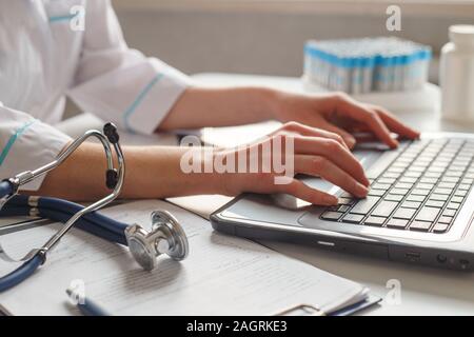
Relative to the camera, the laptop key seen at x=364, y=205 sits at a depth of 1013 mm.
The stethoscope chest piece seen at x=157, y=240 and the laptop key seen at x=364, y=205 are 210 mm apart.
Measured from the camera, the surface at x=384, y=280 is 920 mm away.
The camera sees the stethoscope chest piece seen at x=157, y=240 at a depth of 927 mm.
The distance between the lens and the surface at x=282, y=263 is 932 mm.
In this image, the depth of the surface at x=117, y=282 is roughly 901 mm.
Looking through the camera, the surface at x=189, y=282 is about 901 mm away.
